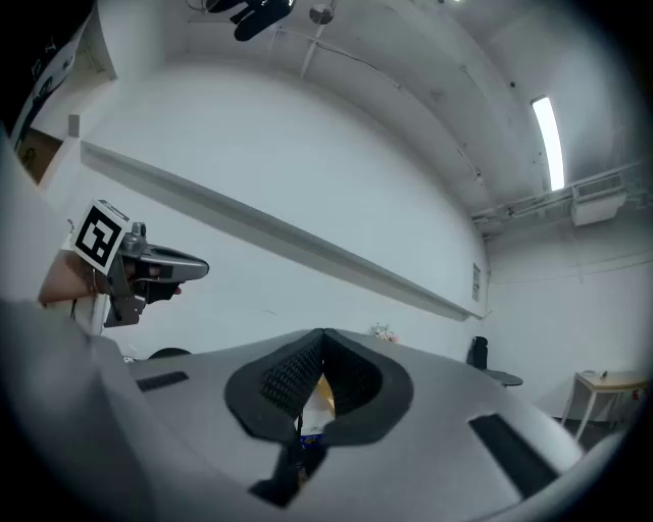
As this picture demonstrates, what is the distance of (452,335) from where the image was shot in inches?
66.13

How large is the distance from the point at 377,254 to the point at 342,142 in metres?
0.933

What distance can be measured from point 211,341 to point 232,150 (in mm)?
1112

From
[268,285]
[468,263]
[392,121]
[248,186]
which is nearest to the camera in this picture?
[248,186]

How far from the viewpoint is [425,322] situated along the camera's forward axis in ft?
4.682

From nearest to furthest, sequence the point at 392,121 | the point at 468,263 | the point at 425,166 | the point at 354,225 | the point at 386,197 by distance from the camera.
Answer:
the point at 354,225 < the point at 386,197 < the point at 392,121 < the point at 425,166 < the point at 468,263

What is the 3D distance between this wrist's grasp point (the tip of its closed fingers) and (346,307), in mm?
1014

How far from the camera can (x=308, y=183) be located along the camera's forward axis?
0.892 metres

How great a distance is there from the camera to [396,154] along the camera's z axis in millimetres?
1357

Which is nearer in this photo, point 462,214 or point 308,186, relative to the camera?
point 308,186

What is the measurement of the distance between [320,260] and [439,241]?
4.321 feet

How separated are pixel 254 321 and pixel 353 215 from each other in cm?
90.1

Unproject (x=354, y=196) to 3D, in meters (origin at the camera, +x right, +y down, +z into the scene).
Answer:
(0.191, -0.424, 1.020)

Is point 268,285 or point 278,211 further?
point 268,285

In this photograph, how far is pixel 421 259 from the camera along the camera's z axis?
1243 millimetres

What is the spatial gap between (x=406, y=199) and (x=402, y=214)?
0.667ft

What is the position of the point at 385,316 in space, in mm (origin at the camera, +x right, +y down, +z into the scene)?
(486, 499, 1198)

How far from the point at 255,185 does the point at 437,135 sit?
6.678 ft

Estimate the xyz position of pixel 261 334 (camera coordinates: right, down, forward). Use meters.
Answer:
(-0.384, 0.459, 0.810)

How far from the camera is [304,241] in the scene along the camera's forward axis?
3.281 feet

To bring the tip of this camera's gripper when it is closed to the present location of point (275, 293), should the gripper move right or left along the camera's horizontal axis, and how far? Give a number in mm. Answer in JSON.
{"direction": "left", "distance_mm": 299}

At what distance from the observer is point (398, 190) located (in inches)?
49.15

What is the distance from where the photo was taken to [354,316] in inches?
42.47

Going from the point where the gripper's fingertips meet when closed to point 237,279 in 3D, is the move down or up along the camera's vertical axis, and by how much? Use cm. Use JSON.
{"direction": "down", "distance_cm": 7.7}

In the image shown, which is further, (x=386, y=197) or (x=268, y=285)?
(x=386, y=197)

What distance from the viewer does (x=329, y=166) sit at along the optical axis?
0.974 metres

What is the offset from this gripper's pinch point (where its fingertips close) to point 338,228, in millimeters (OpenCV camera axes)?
(75, -226, 822)
